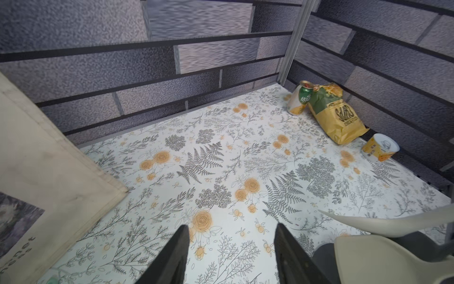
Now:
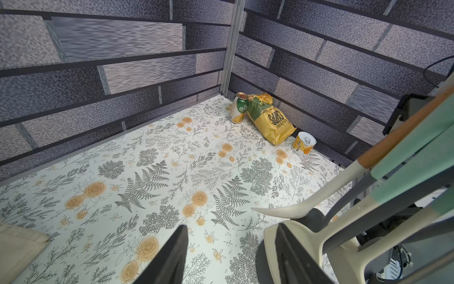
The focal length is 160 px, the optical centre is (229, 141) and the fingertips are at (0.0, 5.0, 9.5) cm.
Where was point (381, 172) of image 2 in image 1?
out of view
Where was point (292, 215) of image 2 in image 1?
[383, 231]
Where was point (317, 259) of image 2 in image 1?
out of view
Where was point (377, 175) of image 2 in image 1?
out of view
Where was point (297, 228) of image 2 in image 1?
[390, 248]
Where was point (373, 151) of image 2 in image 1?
out of view
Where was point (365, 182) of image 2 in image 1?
out of view
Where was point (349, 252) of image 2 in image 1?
out of view
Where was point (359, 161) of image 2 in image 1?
out of view
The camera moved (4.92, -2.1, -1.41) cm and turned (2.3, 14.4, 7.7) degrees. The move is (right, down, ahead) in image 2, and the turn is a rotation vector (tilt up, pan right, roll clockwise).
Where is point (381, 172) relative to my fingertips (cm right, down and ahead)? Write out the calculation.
In image 1: out of view, so can't triangulate
Estimated depth ≈ 16.2 cm
Right of the camera ≈ 15.5 cm
Down from the camera ≈ 3.0 cm
From the fingertips = (right, down, depth) − fingertips = (15.5, 3.0, 16.2) − (0.0, 5.0, 9.5) = (15.5, -2.0, 6.7) cm
Between the fingers? no
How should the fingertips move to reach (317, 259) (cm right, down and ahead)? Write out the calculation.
In image 1: out of view, so can't triangulate
Estimated depth ≈ 21.7 cm
Right of the camera ≈ 12.1 cm
Down from the camera ≈ 15.1 cm
From the fingertips = (right, down, depth) − fingertips = (12.1, 15.1, 21.7) − (0.0, 5.0, 9.5) = (12.1, 10.1, 12.2) cm
Between the fingers? no
